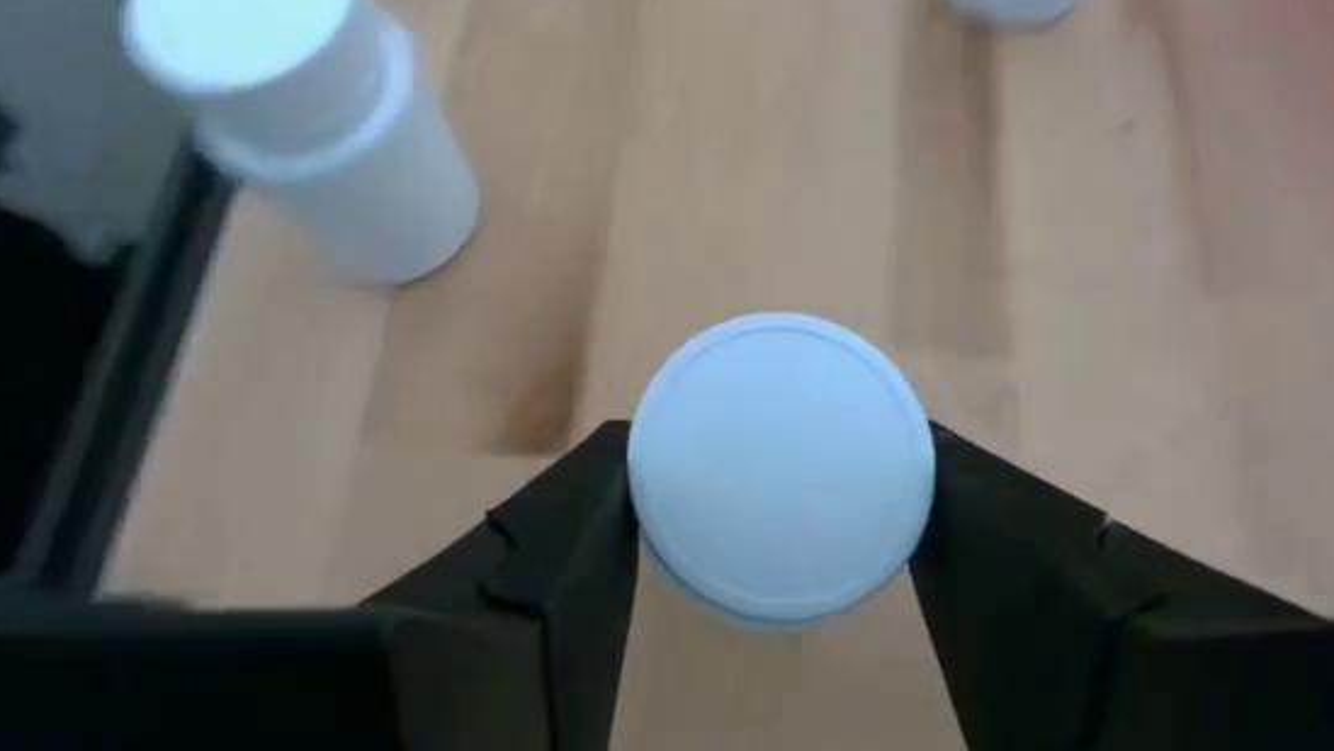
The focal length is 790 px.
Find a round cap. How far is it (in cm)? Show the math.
Pixel: (778, 450)
Opposite edges: (695, 339), (865, 594)
Size in pixels = sqrt((865 - 695)**2 + (594 - 339)**2) = 306 px
True size ~ 3.4 cm
Depth = focal length * true size / size in pixels = 790 * 3.4 / 306 = 8.8 cm
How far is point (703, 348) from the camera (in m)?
0.094
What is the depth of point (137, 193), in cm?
18.6
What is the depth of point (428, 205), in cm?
16.4
